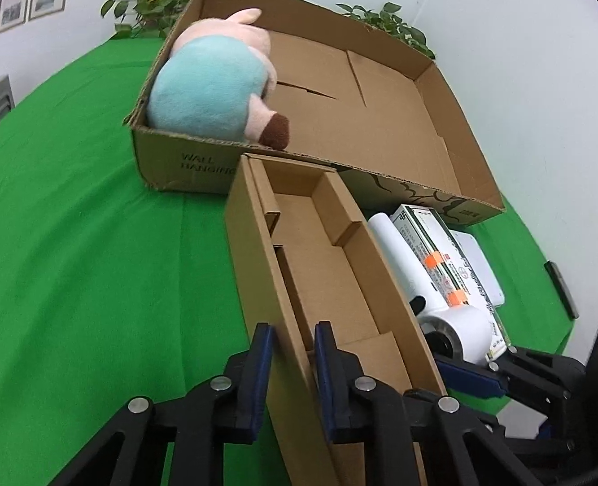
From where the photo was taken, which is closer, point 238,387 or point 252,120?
point 238,387

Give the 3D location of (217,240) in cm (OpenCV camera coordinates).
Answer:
(-6.6, -0.2, 21.7)

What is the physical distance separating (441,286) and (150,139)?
0.901 feet

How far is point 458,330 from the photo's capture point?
0.534 ft

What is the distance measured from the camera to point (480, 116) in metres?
0.715

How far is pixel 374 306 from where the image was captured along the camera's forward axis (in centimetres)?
17.8

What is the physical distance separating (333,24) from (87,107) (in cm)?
41.4

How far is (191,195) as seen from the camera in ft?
0.778

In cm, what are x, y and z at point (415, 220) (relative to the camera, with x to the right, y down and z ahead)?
(12.1, -2.4, 26.9)

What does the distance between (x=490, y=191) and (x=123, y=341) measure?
472 mm

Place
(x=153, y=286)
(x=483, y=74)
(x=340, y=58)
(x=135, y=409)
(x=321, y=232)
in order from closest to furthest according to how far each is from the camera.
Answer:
1. (x=135, y=409)
2. (x=153, y=286)
3. (x=321, y=232)
4. (x=340, y=58)
5. (x=483, y=74)

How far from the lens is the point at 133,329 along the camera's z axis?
5.99 inches

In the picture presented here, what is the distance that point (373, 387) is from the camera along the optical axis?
75 millimetres

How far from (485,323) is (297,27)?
0.493 metres

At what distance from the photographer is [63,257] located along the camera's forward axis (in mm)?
158

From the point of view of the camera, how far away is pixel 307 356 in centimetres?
12.3

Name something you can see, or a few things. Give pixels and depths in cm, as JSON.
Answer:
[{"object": "long narrow cardboard box", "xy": [326, 270], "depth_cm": 19.0}, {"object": "big shallow cardboard box", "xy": [384, 117], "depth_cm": 38.5}, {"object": "pink-and-blue plush pig", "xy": [204, 90], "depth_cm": 17.3}]

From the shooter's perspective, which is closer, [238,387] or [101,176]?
[238,387]
